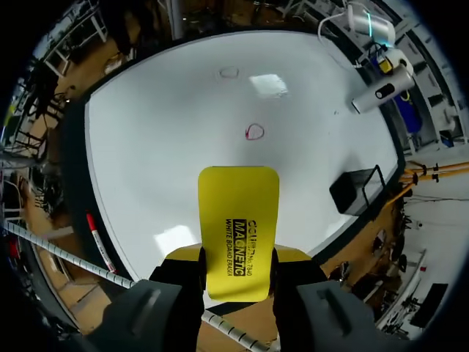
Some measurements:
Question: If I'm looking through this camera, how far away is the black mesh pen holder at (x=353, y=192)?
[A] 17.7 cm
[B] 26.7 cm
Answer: B

